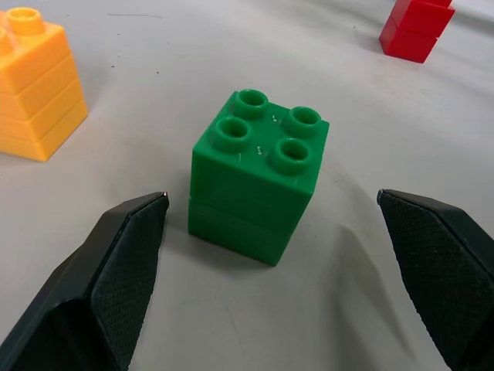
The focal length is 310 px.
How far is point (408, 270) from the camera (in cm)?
8.2
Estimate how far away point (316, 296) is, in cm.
9.6
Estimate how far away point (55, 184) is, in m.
0.107
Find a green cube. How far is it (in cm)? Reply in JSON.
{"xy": [258, 174], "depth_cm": 7.6}
